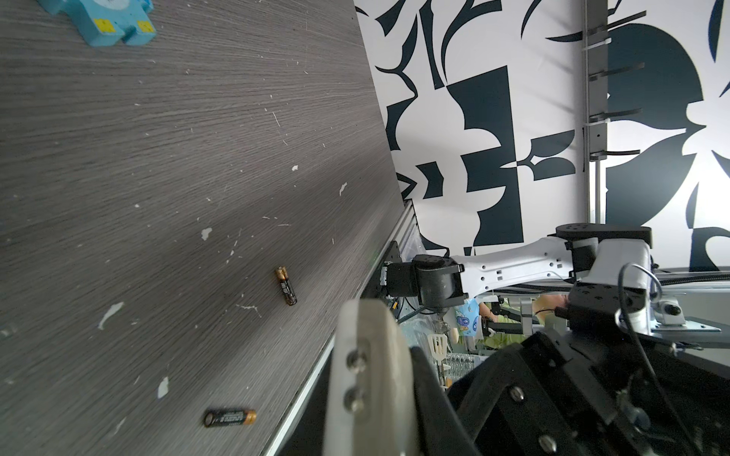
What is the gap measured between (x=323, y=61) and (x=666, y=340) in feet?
1.634

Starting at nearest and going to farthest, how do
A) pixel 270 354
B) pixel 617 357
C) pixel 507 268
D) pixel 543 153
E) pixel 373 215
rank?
1. pixel 617 357
2. pixel 270 354
3. pixel 507 268
4. pixel 373 215
5. pixel 543 153

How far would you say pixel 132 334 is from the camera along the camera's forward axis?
16.6 cm

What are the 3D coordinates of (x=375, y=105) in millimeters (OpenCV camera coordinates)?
(3, -249, 608)

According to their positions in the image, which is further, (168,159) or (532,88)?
(532,88)

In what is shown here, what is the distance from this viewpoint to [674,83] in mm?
490

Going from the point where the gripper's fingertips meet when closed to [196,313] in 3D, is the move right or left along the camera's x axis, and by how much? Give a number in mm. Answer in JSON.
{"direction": "left", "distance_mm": 140}

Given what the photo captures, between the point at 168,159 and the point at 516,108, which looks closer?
the point at 168,159

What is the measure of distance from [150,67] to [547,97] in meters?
0.681

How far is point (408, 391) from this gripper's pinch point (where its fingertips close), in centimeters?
3.2

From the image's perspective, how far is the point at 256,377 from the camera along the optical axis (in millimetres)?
242

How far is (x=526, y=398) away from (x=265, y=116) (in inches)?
12.79

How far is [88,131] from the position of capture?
0.158 metres

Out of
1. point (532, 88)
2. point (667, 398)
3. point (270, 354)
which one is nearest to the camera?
point (667, 398)

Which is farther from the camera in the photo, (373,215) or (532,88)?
(532,88)

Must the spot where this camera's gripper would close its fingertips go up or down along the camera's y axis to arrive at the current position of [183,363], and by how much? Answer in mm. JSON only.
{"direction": "down", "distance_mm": 50}

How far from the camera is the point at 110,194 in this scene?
6.47 inches

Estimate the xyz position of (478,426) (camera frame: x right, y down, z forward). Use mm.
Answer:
(51, 95, 125)

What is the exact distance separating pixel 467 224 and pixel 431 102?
0.331m

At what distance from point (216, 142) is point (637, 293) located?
421 mm

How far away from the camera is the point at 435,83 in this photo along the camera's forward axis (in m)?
0.627

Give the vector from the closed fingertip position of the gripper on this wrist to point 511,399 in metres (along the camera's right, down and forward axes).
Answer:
(0.074, 0.040, 0.043)

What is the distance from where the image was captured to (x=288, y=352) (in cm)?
27.9

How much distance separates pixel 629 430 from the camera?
124mm

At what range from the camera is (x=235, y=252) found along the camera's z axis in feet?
0.780

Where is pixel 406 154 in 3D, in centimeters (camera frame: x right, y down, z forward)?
(9.1, -16.7, 71.9)

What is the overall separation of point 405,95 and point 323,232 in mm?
458
